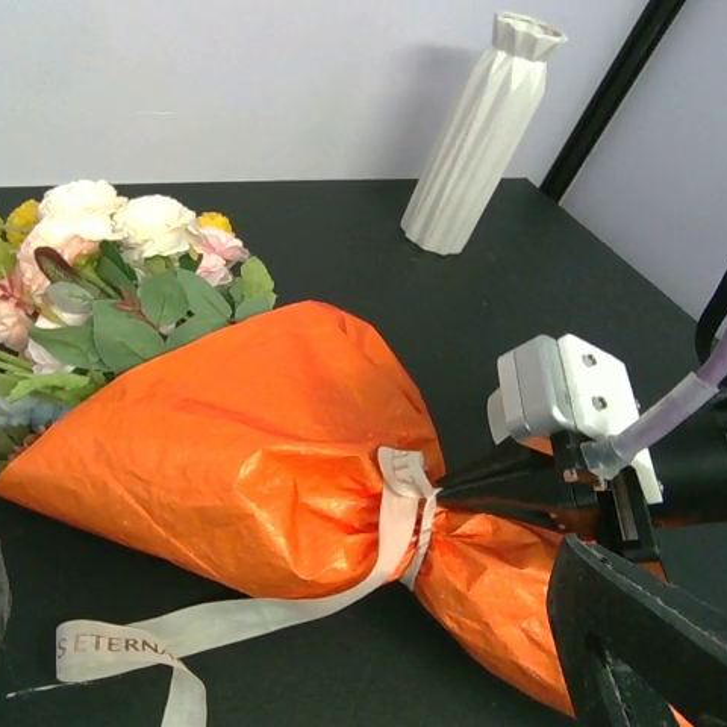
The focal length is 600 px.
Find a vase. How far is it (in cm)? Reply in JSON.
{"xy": [474, 150], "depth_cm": 60.8}
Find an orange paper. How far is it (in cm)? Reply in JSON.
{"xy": [221, 461], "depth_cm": 31.4}
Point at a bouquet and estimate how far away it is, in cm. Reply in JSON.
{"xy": [246, 439], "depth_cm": 32.5}
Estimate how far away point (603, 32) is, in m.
0.767
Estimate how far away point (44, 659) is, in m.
0.315
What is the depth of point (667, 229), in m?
0.806
